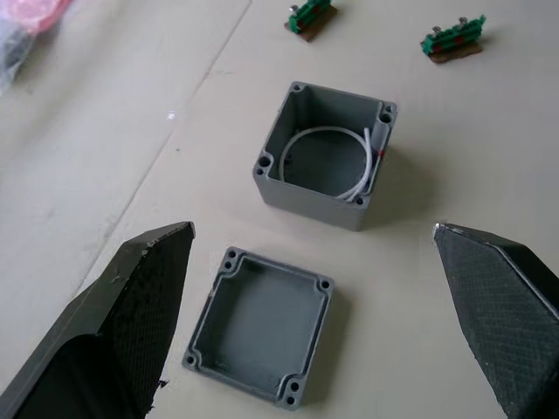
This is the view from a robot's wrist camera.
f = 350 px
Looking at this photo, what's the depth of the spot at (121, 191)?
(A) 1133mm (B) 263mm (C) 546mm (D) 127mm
(B)
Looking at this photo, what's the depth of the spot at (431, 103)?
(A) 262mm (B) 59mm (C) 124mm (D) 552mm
(A)
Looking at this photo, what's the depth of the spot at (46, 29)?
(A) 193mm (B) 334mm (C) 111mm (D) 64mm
(B)
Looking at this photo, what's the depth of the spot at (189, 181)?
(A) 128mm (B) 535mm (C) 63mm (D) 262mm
(D)
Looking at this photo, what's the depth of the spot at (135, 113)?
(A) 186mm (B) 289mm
(B)
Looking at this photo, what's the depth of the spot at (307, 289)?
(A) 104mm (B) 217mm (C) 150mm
(B)
